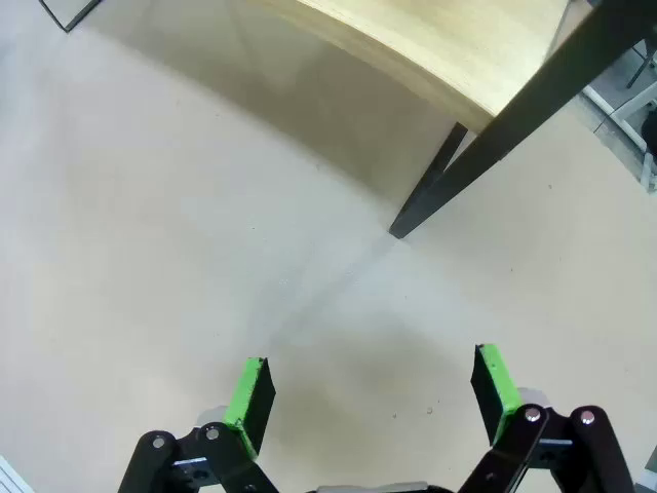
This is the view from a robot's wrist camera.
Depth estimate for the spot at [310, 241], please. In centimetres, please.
Depth: 23.6 centimetres.
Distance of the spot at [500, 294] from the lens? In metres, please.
0.225 metres.
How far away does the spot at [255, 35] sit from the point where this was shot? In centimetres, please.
I'd estimate 27.0 centimetres.
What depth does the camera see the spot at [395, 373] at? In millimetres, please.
Looks like 219 millimetres.
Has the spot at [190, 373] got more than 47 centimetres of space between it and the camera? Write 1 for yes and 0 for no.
0
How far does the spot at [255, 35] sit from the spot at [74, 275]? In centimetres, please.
My estimate is 24.0 centimetres.
